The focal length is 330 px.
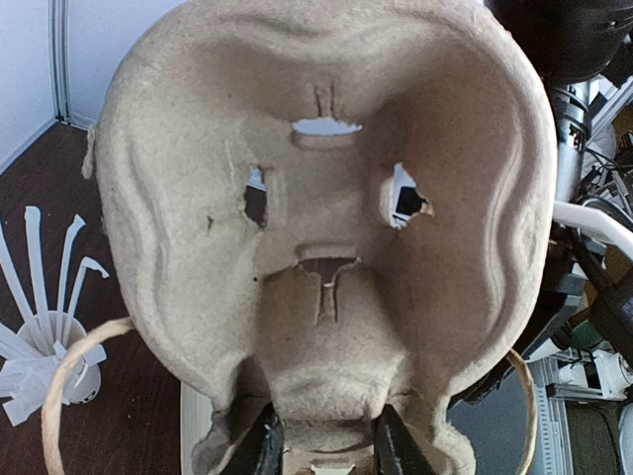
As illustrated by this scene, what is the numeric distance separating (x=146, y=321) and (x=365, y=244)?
70 mm

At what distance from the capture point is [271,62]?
2.40 inches

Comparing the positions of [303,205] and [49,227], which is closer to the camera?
[303,205]

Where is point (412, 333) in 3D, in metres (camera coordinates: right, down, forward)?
(0.025, 0.025, 0.090)

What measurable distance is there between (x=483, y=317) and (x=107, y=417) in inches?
16.56

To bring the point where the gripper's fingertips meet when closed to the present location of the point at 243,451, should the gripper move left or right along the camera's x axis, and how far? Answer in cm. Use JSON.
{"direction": "left", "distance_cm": 2.0}

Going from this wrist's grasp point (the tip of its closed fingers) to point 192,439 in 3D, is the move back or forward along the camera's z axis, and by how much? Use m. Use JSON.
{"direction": "forward", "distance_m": 0.241}

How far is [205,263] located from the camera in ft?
0.27

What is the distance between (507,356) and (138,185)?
0.546ft

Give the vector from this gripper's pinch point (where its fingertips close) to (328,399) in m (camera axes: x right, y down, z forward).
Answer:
(0.000, -0.014, -0.014)

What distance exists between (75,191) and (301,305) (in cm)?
56.7

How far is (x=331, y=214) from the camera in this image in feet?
0.35

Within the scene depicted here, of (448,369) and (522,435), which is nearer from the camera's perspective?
(448,369)

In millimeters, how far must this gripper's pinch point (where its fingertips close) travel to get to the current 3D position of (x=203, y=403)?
345

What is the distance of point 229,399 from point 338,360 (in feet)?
0.11

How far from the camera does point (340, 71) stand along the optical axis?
0.06m

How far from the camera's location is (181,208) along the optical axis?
7.3 centimetres

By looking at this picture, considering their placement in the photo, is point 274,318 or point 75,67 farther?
point 75,67

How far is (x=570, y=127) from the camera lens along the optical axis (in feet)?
0.38

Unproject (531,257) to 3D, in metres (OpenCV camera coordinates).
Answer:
(0.047, 0.002, 0.066)

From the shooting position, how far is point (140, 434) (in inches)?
12.24

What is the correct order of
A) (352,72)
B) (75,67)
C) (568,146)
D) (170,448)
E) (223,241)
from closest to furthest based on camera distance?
(352,72) → (223,241) → (568,146) → (170,448) → (75,67)

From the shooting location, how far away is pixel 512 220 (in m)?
0.07

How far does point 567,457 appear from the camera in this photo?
1.643 ft

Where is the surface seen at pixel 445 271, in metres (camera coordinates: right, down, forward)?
(0.031, 0.006, 0.083)

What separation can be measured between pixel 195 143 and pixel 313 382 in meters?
0.07

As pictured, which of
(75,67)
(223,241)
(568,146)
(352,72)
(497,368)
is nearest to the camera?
(352,72)
